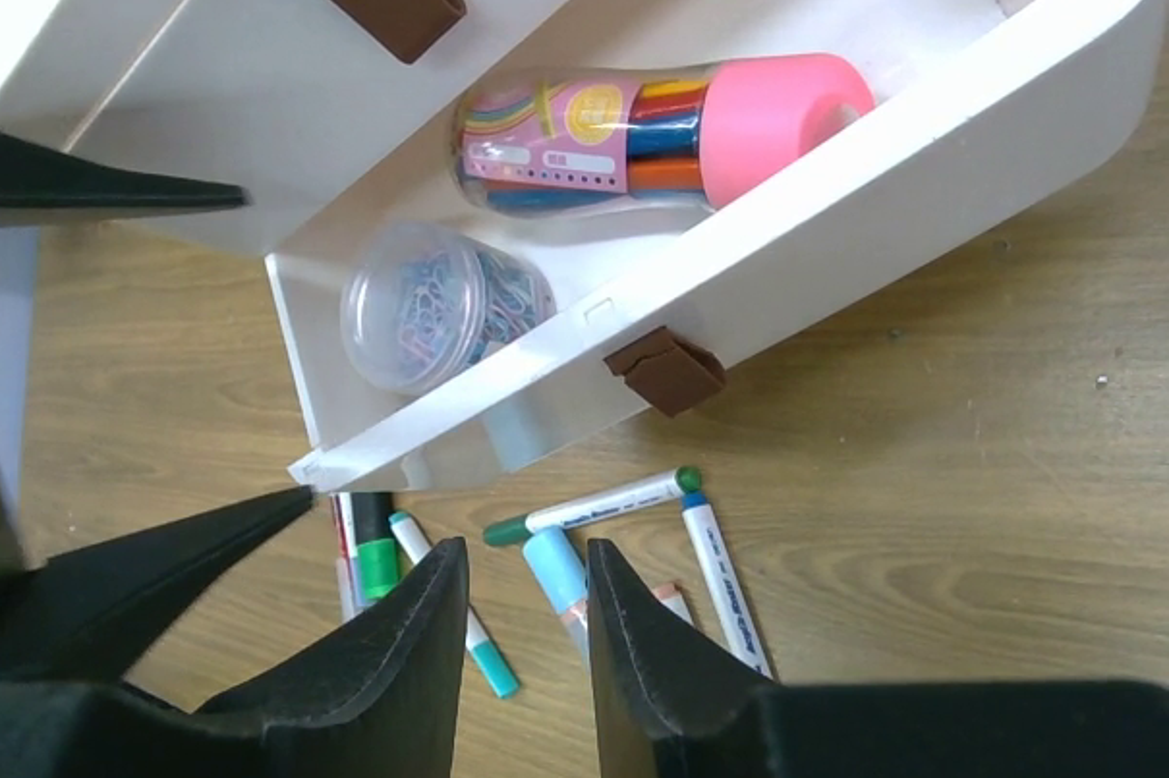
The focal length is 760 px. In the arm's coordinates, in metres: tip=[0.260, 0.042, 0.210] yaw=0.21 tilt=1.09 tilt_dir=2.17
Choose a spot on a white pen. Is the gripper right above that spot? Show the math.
White pen: pixel (741, 634)
Spot straight below the gripper: (820, 537)
Gap right in the picture ≈ -0.032 m
Gap up in the picture ≈ -0.040 m
Picture right, in the arm's axes = (cos(yaw), sin(yaw)) = (cos(0.21), sin(0.21)) = (0.978, 0.208)
Picture up, in the arm's axes = (-sin(yaw), cos(yaw)) = (-0.208, 0.978)
Move = gap right · picture right + gap up · picture up = -0.032 · (0.978, 0.208) + (-0.040) · (-0.208, 0.978) = (-0.023, -0.046) m
Goal = tip + move = (0.260, 0.042) + (-0.023, -0.046) = (0.237, -0.004) m
Distance to move = √((-0.023)² + (-0.046)²) = 0.051 m
Lined up (within 0.02 m)? 0.051 ≥ 0.02, so no
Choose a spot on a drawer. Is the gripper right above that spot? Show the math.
Drawer: pixel (1011, 89)
Spot straight below the gripper: (820, 537)
Gap right in the picture ≈ 0.084 m
Gap up in the picture ≈ 0.089 m
Picture right, in the arm's axes = (cos(yaw), sin(yaw)) = (cos(0.21), sin(0.21)) = (0.978, 0.208)
Picture up, in the arm's axes = (-sin(yaw), cos(yaw)) = (-0.208, 0.978)
Move = gap right · picture right + gap up · picture up = 0.084 · (0.978, 0.208) + 0.089 · (-0.208, 0.978) = (0.064, 0.105) m
Goal = tip + move = (0.260, 0.042) + (0.064, 0.105) = (0.324, 0.147) m
Distance to move = √(0.064² + 0.105²) = 0.123 m
Lined up (within 0.02 m)? 0.123 ≥ 0.02, so no
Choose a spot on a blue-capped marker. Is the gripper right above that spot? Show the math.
Blue-capped marker: pixel (406, 529)
Spot straight below the gripper: (820, 537)
Gap right in the picture ≈ -0.229 m
Gap up in the picture ≈ 0.004 m
Picture right, in the arm's axes = (cos(yaw), sin(yaw)) = (cos(0.21), sin(0.21)) = (0.978, 0.208)
Picture up, in the arm's axes = (-sin(yaw), cos(yaw)) = (-0.208, 0.978)
Move = gap right · picture right + gap up · picture up = -0.229 · (0.978, 0.208) + 0.004 · (-0.208, 0.978) = (-0.225, -0.044) m
Goal = tip + move = (0.260, 0.042) + (-0.225, -0.044) = (0.035, -0.002) m
Distance to move = √((-0.225)² + (-0.044)²) = 0.229 m
Lined up (within 0.02 m)? 0.229 ≥ 0.02, so no
